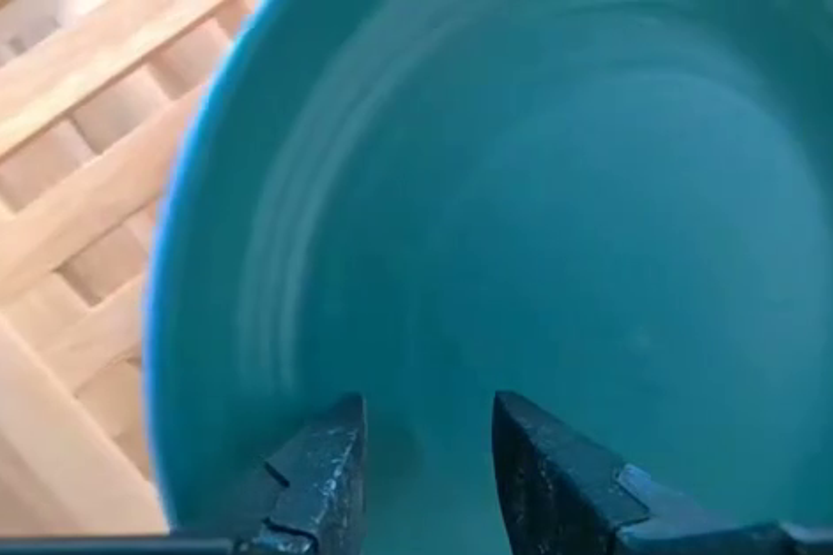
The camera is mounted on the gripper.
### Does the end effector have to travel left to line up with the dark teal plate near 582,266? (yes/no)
No.

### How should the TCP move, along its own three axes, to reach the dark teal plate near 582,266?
Right by 3.4 cm, up by 2.3 cm, forward by 2.6 cm.

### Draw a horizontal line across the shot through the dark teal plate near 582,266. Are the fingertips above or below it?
Below.

